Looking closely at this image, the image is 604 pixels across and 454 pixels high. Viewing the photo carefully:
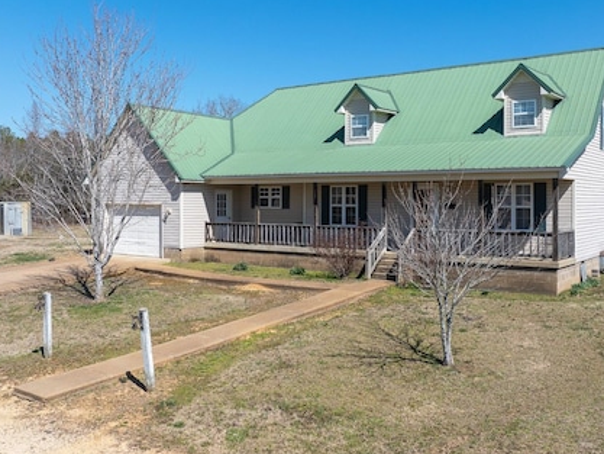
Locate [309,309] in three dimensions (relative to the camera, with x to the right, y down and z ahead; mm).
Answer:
(166, 1879, 13372)

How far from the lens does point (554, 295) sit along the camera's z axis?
51.8 ft

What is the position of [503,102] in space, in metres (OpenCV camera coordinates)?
(6.90, -4.28, 19.72)

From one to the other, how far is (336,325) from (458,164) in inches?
309

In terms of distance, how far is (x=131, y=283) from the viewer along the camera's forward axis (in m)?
18.1

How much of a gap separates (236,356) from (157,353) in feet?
4.37

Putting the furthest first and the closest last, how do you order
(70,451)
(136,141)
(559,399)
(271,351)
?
(136,141)
(271,351)
(559,399)
(70,451)

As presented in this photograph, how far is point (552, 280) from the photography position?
52.1 feet

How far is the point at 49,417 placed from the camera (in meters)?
7.45

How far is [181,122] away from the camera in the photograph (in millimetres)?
24766

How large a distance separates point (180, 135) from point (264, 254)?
6.59m

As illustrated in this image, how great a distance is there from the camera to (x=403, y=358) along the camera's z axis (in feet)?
31.5

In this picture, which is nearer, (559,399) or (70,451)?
(70,451)

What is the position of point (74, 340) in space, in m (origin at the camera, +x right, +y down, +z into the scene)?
(-4.31, 2.13, 11.12)

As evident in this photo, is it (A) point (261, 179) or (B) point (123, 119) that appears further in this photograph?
(A) point (261, 179)

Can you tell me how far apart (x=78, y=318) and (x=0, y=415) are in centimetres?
560

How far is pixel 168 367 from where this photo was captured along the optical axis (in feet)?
30.4

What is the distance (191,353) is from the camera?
32.6ft

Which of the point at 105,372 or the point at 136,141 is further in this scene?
the point at 136,141

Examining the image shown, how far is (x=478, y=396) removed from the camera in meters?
7.89

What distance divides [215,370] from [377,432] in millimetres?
3255

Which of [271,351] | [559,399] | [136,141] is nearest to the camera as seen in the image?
[559,399]

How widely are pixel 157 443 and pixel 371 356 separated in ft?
13.9
